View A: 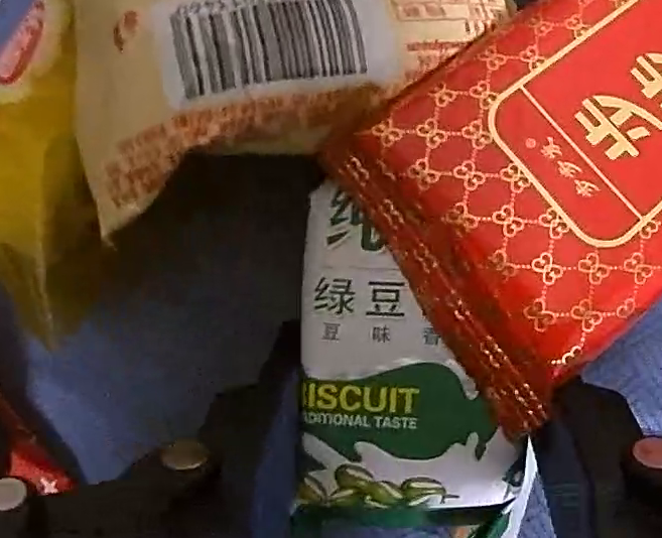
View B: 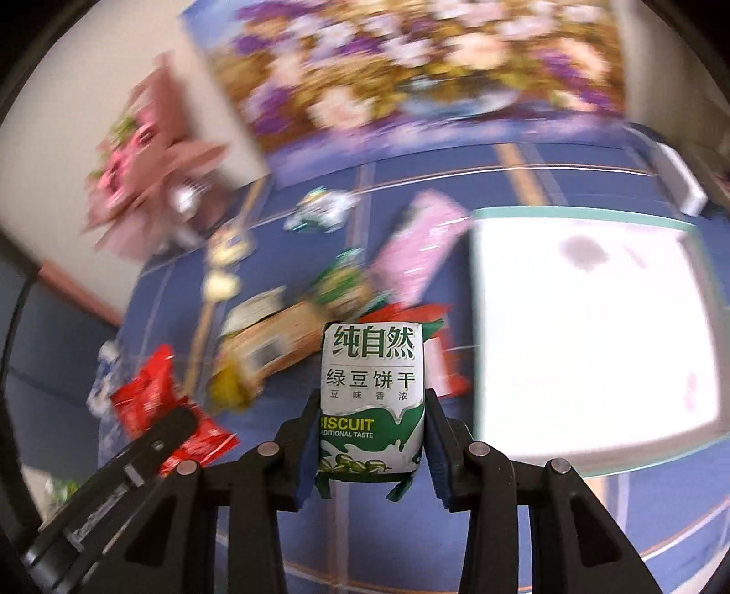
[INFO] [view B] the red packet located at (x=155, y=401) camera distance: 4.9 inches
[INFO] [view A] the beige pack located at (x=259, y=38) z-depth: 3.7 inches
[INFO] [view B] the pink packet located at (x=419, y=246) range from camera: 9.3 inches
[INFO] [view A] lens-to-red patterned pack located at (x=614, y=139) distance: 3.7 inches
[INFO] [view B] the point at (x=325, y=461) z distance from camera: 3.7 inches
